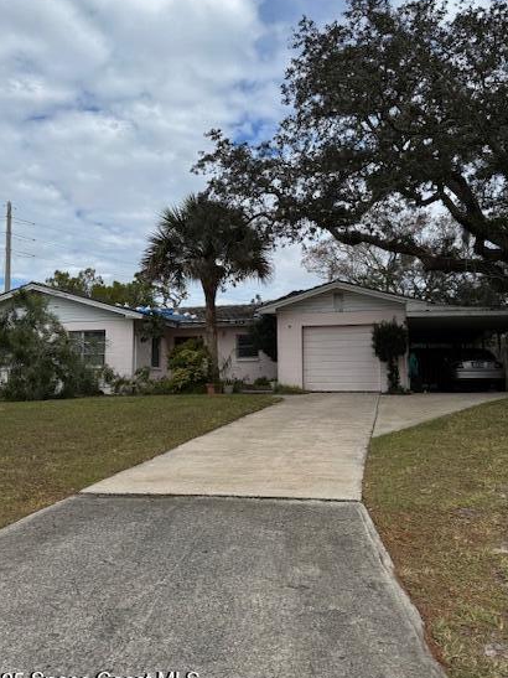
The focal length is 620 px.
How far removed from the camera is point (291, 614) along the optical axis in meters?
3.42

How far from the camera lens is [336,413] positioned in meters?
12.7

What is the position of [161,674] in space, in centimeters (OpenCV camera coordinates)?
(-41, 149, 281)

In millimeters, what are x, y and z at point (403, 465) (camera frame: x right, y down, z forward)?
(1709, 1445, 7165)

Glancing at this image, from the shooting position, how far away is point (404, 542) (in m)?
4.62

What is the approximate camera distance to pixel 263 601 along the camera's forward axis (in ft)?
11.7

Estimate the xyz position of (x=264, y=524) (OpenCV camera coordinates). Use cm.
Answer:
(8, 148, 500)

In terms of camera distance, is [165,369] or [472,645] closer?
[472,645]

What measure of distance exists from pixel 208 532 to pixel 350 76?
10.3m

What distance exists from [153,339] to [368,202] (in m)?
11.2

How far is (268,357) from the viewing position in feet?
73.2

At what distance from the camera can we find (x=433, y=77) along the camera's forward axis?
11877 mm

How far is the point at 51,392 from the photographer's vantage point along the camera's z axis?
60.3ft

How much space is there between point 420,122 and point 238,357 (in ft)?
41.4

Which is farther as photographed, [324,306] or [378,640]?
[324,306]

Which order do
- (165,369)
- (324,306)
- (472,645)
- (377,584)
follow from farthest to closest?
(165,369) → (324,306) → (377,584) → (472,645)

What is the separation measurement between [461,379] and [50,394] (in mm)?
12384

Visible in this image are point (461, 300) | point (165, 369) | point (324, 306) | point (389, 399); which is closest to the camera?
point (389, 399)

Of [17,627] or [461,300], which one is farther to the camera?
[461,300]

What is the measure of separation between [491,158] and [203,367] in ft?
34.0

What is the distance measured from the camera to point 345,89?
40.9 feet

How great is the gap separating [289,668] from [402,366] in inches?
656

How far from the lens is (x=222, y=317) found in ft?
77.0
